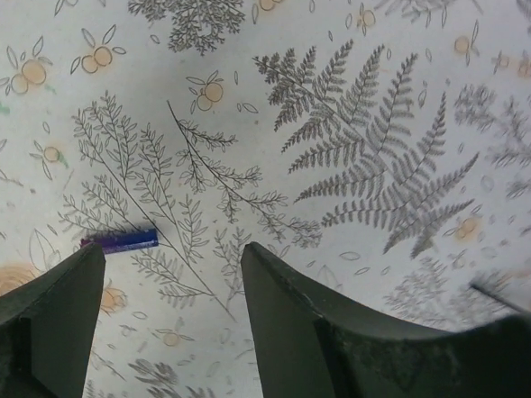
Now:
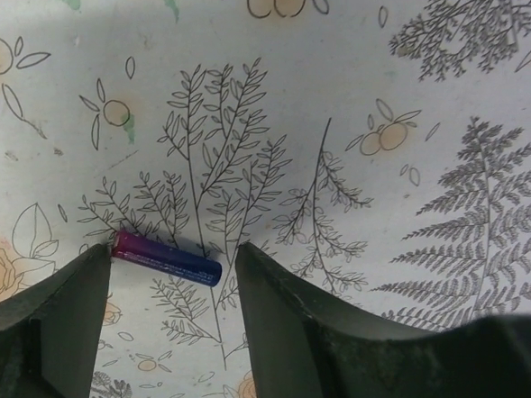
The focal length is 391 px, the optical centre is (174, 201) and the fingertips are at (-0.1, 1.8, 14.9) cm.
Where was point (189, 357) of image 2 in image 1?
[199, 319]
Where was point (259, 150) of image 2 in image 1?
[140, 138]
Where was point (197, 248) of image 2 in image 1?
[145, 220]
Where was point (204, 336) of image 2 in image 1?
[196, 293]
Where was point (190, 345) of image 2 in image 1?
[192, 306]
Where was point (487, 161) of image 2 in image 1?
[290, 76]
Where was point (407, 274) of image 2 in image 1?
[311, 177]
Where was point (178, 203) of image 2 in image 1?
[114, 193]
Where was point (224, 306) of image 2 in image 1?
[194, 260]
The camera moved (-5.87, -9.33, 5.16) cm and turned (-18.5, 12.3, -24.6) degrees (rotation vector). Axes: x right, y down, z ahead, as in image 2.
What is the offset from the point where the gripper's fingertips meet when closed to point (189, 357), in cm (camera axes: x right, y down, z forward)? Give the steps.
In image 1: (199, 319)
Lens distortion: small
Without the rotation = (199, 319) rotated by (18.5, -12.3, 24.6) degrees = (93, 175)
Shift in y = 175 − 357 = -182 px
Pixels from centre = 175 − 201 = -26 px
Depth = (focal length × move down − pixels from centre × move ahead) / shift = (391 × (-9.33) − (-26) × 5.16) / (-182) = (-3648.03 − (-134.16)) / (-182) = -3513.87 / (-182) = 19.3 cm
Right of the camera = (x − centre x) × depth / focal length = (189 − 174) × 19.3 / 391 = 0.7 cm
Down from the camera = (y − centre y) × depth / focal length = (357 − 201) × 19.3 / 391 = 7.7 cm
From the fingertips = (right, down, depth) − fingertips = (0.7, 7.7, 19.3) − (-0.1, 1.8, 14.9) = (0.8, 5.9, 4.4) cm
Would closing now pinch that exact spot? no
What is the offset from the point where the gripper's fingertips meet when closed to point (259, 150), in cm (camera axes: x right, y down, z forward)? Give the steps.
In image 1: (140, 138)
Lens distortion: small
Without the rotation = (140, 138) rotated by (18.5, -12.3, 24.6) degrees = (110, -35)
Shift in y = -35 − 150 = -185 px
Pixels from centre = -35 − 201 = -236 px
Depth = (focal length × move down − pixels from centre × move ahead) / shift = (391 × (-9.33) − (-236) × 5.16) / (-185) = (-3648.03 − (-1217.76)) / (-185) = -2430.27 / (-185) = 13.1 cm
Right of the camera = (x − centre x) × depth / focal length = (259 − 174) × 13.1 / 391 = 2.8 cm
Down from the camera = (y − centre y) × depth / focal length = (150 − 201) × 13.1 / 391 = -1.7 cm
From the fingertips = (right, down, depth) − fingertips = (2.8, -1.7, 13.1) − (-0.1, 1.8, 14.9) = (2.9, -3.5, -1.8) cm
Would closing now pinch that exact spot? no
